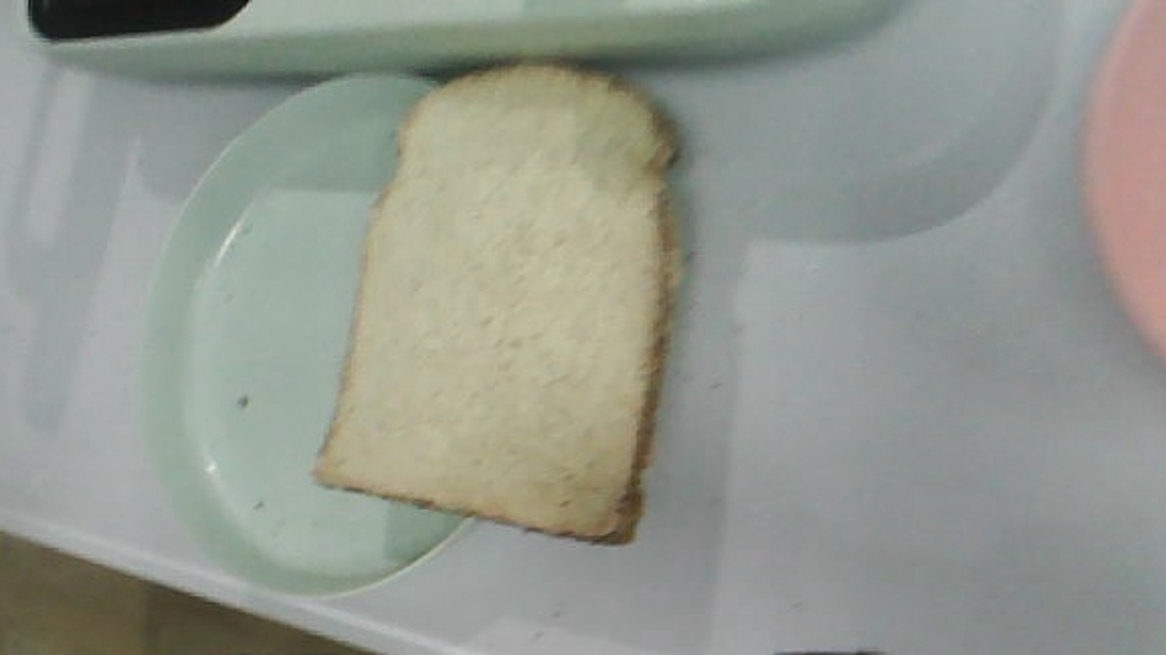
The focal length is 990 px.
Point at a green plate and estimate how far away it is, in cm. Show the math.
Pixel: (253, 292)
Opposite edges: (279, 106), (313, 592)
Size in pixels = √((313 - 279)² + (592 - 106)²) = 487 px
True size ≈ 17.8 cm
Distance = focal length · true size / size in pixels = 990 · 17.8 / 487 = 36.2 cm
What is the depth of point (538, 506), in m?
0.27
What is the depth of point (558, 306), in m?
0.28
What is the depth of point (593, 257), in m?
0.28
